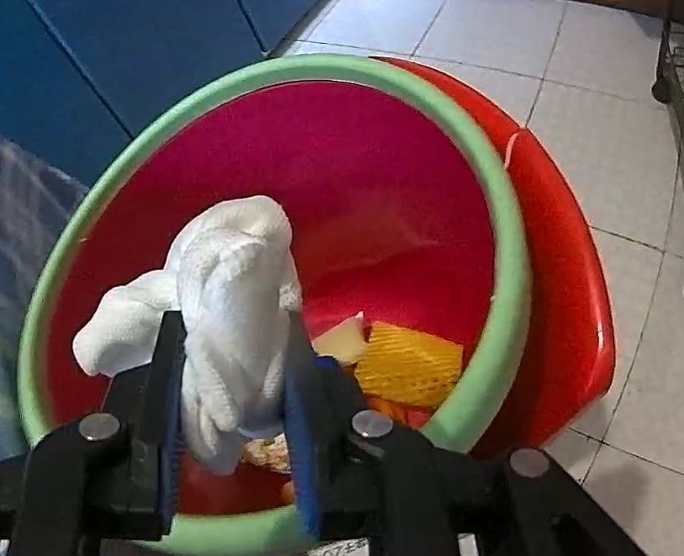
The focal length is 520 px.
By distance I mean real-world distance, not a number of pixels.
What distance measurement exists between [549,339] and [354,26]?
1.10 metres

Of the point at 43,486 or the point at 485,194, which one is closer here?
the point at 43,486

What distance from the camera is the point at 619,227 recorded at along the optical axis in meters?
0.73

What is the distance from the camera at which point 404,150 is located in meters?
0.27

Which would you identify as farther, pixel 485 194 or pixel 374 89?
pixel 374 89

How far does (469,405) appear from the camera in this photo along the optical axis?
0.537 feet

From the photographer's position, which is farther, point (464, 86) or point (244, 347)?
point (464, 86)

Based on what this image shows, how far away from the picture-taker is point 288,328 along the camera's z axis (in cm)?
10.6

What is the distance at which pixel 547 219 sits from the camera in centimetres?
24.8

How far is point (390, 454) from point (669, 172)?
2.916 feet

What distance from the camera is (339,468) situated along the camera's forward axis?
7.9cm

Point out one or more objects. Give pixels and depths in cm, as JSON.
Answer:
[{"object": "white crumpled cloth wad", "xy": [233, 303], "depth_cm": 10.0}]

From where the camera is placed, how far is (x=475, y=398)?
0.17 meters

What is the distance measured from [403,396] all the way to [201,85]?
0.85m

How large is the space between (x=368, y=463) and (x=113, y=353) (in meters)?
0.08

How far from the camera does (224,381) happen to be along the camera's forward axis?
0.322 feet

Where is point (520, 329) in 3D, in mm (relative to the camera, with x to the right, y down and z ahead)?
(64, 20, 176)

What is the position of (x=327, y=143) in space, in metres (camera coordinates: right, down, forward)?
(-0.008, -0.079, 0.300)
